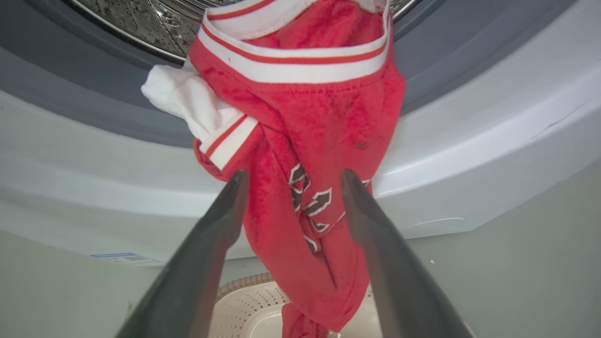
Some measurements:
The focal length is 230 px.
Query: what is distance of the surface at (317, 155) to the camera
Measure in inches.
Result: 5.4
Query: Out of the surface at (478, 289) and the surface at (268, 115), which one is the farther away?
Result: surface at (478, 289)
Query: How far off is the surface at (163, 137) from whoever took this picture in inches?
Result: 6.7
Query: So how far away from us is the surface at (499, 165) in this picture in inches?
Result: 7.7
